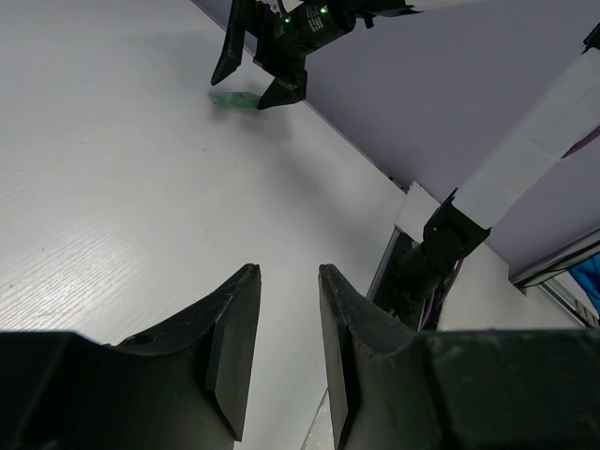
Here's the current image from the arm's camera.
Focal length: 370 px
depth from camera for the spot at pixel [582, 115]
Use inches. Number only. Answer: 13.5
Find the depth of the spot at pixel [106, 36]. Use inches. Number only. Answer: 19.3
Is the gap between the camera and the spot at pixel [409, 254] smaller than 10 inches? (yes/no) Answer: no
what depth is the spot at pixel [34, 277] at
Use inches. Number only. Answer: 10.8
Distance, the spot at pixel [106, 36] to the spot at pixel [468, 20]? Use inches. Number only. Answer: 21.7
